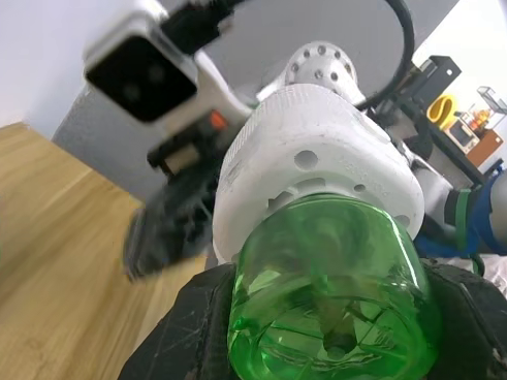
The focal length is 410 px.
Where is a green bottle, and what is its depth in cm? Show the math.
Location: (337, 321)
Edges: (234, 289), (438, 318)
Apparent span = √((438 − 234)² + (318 − 289)²) = 206 px
Actual span ≈ 4.2 cm
Depth = focal length × actual span ÷ apparent span = 410 × 4.2 ÷ 206 = 8.4 cm
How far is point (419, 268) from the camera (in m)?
0.086
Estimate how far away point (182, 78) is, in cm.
18.8
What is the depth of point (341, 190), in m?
0.105
